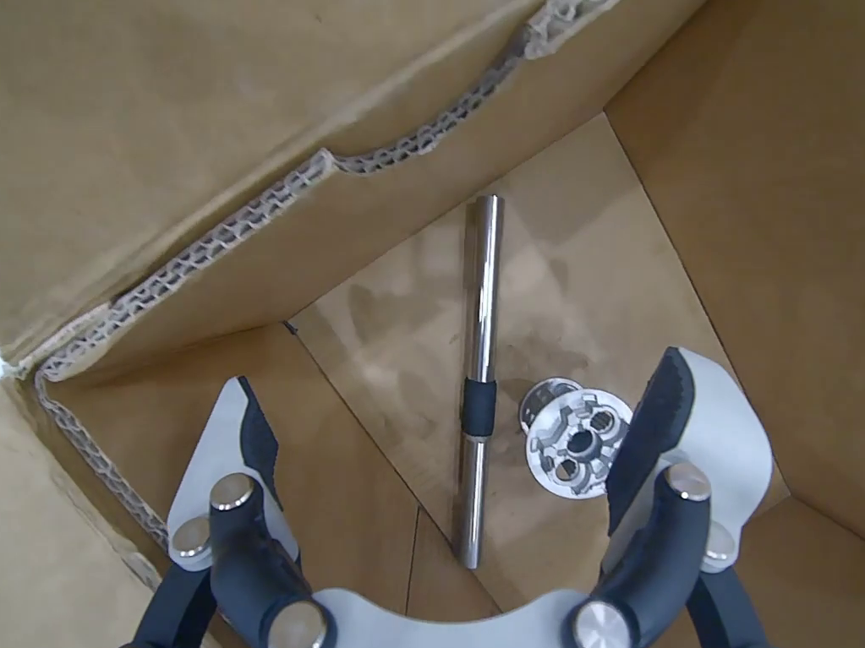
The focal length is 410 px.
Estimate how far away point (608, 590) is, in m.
0.07
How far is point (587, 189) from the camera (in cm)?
26.4
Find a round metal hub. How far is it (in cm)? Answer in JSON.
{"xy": [569, 452], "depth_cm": 24.2}
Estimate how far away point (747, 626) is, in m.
0.07
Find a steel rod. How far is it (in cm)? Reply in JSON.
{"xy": [482, 329], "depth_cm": 26.0}
